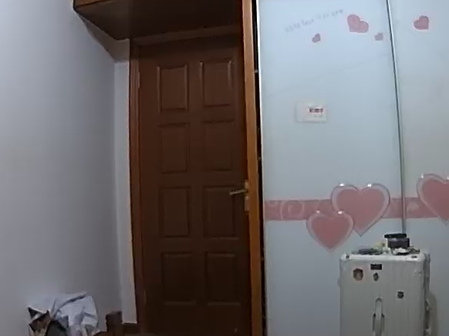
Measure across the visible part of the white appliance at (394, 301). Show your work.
Actual span ≈ 36.8 cm
Opposite edges: (340, 301), (427, 301)
Span in pixels = 427 − 340 = 87 px
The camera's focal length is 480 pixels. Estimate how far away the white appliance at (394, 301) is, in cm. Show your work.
Depth = focal length × actual span ÷ span in pixels = 480 × 36.8 ÷ 87 = 203.0 cm
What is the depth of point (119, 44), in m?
3.06
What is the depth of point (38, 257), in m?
2.19
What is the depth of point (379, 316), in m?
1.92
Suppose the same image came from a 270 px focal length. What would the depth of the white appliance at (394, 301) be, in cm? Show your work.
Depth = focal length × actual span ÷ span in pixels = 270 × 36.8 ÷ 87 = 114.2 cm
